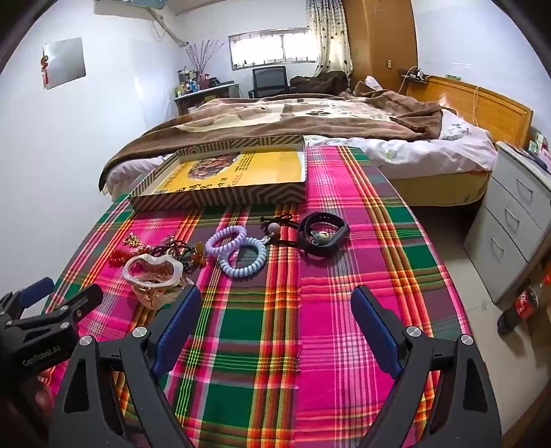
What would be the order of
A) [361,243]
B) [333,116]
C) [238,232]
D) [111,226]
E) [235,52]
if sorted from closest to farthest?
[361,243]
[238,232]
[111,226]
[333,116]
[235,52]

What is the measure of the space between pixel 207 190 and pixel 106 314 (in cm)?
22.1

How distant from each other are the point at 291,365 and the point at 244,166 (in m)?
0.364

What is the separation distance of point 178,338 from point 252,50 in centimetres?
311.3

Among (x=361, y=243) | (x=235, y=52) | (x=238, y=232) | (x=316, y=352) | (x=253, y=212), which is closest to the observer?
(x=316, y=352)

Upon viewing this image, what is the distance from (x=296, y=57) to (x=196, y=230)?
114.59 inches

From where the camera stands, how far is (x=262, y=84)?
86.88 inches

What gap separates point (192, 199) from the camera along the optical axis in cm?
31.0

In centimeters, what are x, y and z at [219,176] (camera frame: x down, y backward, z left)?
(-10.5, -39.0, 10.4)

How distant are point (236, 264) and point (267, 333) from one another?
0.088m

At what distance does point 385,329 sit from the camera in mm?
72

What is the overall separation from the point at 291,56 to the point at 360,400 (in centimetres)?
310.7

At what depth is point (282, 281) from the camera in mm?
203

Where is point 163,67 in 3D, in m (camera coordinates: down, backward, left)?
(-1.927, -1.669, 1.290)

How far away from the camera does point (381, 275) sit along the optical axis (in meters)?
0.193

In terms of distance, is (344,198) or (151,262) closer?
(151,262)

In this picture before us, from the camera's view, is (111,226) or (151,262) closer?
(151,262)

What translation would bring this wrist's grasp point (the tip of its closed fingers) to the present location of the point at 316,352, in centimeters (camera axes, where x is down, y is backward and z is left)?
(5.9, -1.7, -3.3)

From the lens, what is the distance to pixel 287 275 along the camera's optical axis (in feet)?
0.686

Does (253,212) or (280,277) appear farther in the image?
(253,212)

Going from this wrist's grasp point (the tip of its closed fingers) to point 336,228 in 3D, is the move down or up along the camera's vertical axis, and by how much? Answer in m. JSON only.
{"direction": "up", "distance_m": 0.040}

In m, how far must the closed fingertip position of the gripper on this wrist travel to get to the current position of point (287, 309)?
0.061

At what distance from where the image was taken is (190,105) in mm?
2220

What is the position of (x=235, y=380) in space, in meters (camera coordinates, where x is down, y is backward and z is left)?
(0.116, -0.134, 0.030)

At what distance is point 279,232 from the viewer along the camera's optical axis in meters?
0.251

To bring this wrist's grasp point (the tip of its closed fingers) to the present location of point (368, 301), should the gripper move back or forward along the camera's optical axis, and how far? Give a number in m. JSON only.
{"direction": "back", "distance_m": 0.038}

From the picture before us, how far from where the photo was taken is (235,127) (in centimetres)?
86.6
